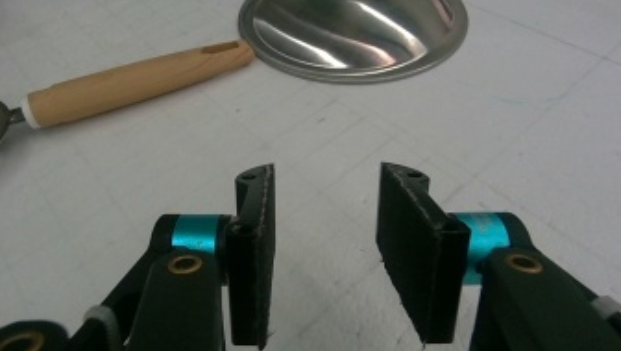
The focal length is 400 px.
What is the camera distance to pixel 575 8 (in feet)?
0.870

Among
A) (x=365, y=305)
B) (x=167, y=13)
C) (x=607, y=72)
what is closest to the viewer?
(x=365, y=305)

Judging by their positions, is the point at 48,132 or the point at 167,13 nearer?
the point at 48,132

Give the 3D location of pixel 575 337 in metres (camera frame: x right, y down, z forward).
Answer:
(0.035, 0.021, 0.054)

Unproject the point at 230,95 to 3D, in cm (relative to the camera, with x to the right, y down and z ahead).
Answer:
(-4.4, -4.4, 21.8)

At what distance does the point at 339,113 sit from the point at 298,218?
67 millimetres

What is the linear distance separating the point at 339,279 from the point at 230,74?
0.454 ft

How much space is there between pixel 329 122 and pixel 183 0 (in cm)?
16.5

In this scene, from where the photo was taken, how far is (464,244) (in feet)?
0.237

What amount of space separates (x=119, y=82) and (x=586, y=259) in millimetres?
221

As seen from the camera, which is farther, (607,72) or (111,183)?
(607,72)

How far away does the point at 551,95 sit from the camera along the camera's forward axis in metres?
0.212

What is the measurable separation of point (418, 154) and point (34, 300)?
0.556 feet

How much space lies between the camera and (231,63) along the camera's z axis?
0.226 m

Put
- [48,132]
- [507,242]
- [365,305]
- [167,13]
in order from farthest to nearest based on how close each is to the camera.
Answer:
[167,13] > [48,132] > [365,305] > [507,242]

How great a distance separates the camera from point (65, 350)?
50 mm

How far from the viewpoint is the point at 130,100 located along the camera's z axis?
0.682 ft

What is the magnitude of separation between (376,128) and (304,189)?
51 mm

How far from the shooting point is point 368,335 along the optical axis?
135 millimetres

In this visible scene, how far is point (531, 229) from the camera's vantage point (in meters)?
0.161

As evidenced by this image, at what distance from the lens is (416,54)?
0.230m

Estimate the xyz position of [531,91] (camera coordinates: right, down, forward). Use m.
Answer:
(0.114, -0.043, 0.215)

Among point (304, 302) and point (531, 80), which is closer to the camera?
point (304, 302)
